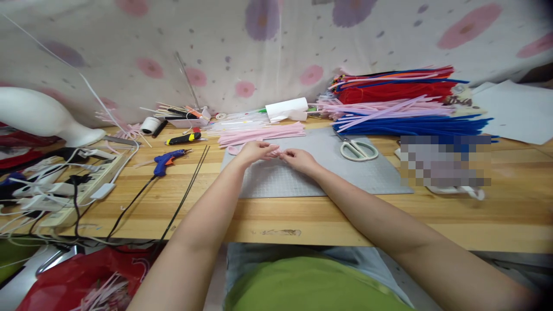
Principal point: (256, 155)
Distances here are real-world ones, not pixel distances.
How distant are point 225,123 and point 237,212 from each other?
42.0 cm

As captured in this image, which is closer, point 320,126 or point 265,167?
point 265,167

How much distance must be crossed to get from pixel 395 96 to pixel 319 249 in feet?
1.991

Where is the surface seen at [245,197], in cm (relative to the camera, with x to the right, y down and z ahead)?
(-2.8, 13.8, 34.2)

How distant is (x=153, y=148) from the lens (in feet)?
1.804

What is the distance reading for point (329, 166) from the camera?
1.222ft

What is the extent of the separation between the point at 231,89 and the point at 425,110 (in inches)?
24.69

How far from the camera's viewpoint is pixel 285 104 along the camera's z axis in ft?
1.677

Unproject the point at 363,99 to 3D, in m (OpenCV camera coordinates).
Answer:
(0.333, -0.234, 0.428)

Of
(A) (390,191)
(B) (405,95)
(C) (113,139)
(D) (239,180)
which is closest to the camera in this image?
(D) (239,180)

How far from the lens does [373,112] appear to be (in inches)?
16.28

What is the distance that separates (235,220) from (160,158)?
0.363 m

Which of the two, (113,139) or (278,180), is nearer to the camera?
(278,180)

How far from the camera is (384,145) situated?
0.394m

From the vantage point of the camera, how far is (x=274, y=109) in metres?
0.524

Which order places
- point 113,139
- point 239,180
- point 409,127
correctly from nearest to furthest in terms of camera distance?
point 239,180
point 409,127
point 113,139

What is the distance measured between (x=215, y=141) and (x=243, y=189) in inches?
10.83

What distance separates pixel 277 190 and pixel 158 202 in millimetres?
320

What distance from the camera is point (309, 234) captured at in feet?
0.889

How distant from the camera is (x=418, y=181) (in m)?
0.319

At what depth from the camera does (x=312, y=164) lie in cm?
29.8

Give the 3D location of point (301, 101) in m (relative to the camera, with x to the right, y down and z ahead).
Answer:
(0.161, -0.260, 0.496)
